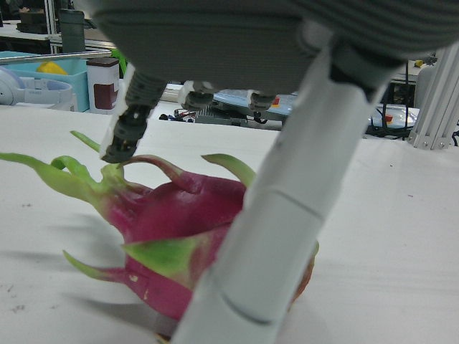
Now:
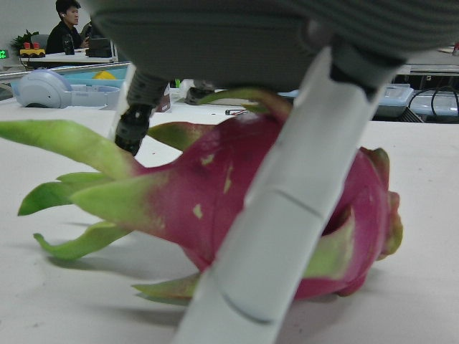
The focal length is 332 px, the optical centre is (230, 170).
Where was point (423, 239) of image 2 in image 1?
hidden
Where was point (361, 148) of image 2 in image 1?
hidden
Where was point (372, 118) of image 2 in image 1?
hidden
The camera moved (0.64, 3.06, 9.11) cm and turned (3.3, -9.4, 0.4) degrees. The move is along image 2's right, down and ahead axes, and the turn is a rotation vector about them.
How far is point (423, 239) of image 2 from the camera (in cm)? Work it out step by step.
In image 1: hidden, so can't triangulate
Depth by eye ~ 23.5 cm
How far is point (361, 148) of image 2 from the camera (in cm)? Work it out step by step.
In image 1: hidden, so can't triangulate
Depth by eye ~ 14.6 cm
